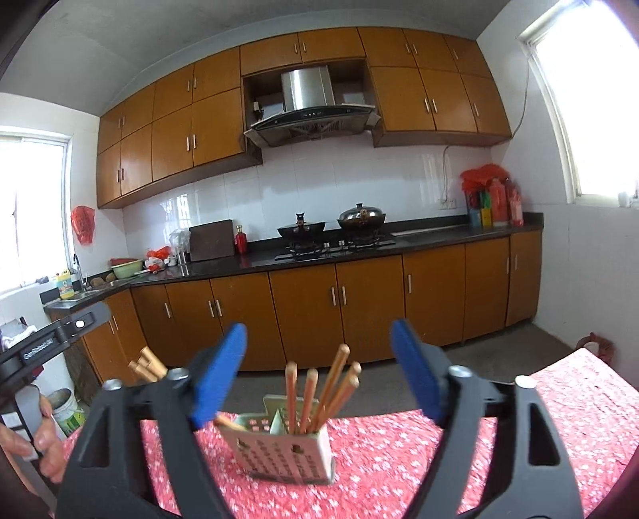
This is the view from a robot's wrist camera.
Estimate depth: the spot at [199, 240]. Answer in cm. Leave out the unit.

186

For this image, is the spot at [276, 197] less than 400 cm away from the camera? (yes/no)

yes

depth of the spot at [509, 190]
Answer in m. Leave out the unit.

1.35

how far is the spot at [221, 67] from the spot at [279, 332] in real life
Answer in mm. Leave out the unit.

1948

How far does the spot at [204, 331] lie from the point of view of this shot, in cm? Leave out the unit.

145

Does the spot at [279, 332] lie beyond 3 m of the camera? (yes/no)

no

